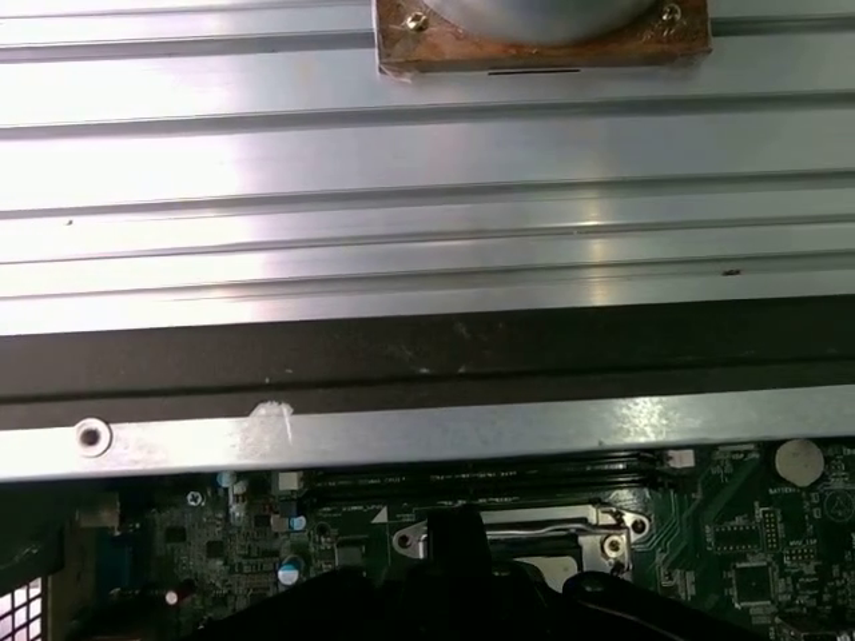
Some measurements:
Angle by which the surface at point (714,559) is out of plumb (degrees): 85 deg
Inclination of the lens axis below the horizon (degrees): 87 deg
